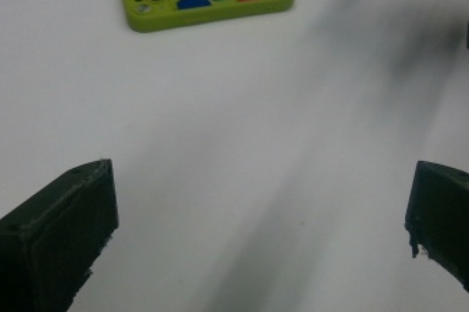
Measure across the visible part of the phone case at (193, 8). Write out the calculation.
Real span ≈ 14.3 cm
Opposite edges: (124, 8), (289, 8)
Apparent span = 289 - 124 = 165 px
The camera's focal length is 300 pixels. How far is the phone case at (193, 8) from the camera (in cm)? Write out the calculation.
Distance = focal length × real span / apparent span = 300 × 14.3 / 165 = 26.0 cm
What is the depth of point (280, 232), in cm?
17.1
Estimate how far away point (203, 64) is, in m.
0.233
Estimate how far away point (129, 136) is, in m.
0.196
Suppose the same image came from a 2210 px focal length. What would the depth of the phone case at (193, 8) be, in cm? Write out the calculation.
Distance = focal length × real span / apparent span = 2210 × 14.3 / 165 = 191.5 cm
